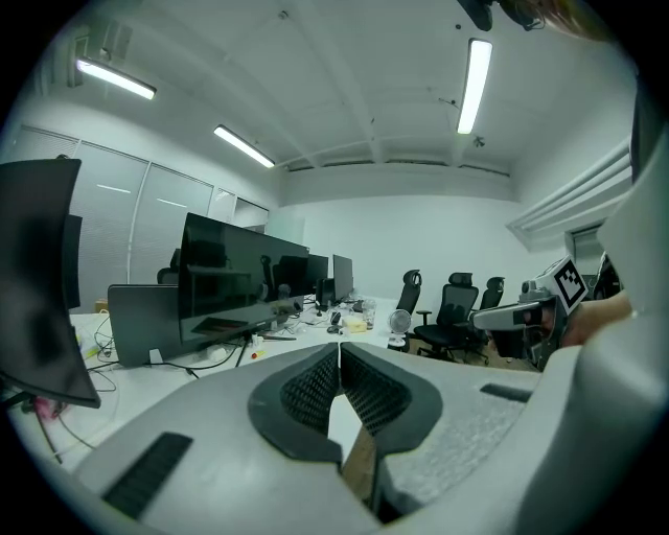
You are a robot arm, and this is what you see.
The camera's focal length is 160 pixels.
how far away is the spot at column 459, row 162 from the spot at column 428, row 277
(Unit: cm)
223
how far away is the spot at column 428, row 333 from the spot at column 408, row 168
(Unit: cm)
296
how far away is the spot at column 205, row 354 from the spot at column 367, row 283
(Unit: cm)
254
